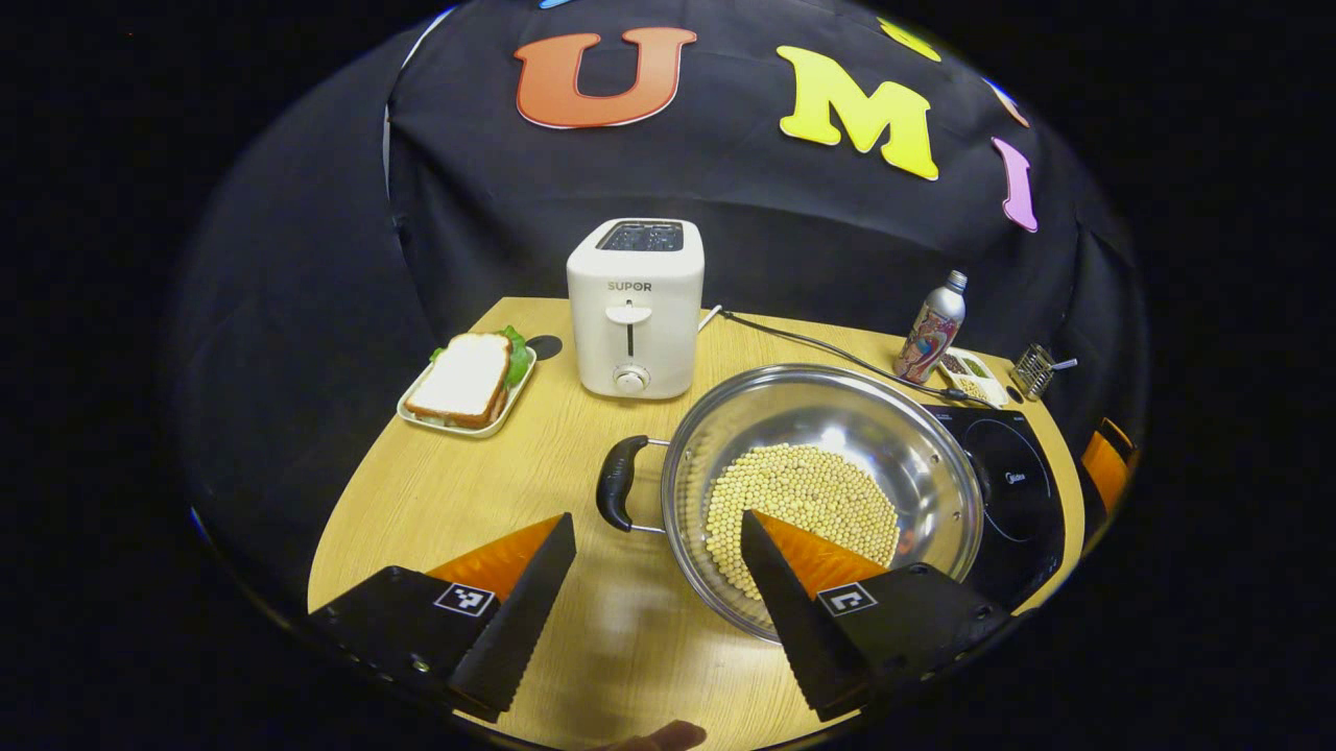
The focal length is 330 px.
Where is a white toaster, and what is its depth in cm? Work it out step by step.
Pixel: (638, 262)
Edges: (572, 308), (699, 308)
Span in pixels = 699 - 572 = 127 px
True span ≈ 10.8 cm
Depth = focal length * true span / span in pixels = 330 * 10.8 / 127 = 28.1 cm
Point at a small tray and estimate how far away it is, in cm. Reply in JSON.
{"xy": [513, 397], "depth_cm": 30.5}
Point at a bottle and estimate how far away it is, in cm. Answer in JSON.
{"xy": [939, 319], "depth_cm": 31.4}
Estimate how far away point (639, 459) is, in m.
0.285
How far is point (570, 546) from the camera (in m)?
0.134
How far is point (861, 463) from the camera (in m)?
0.272
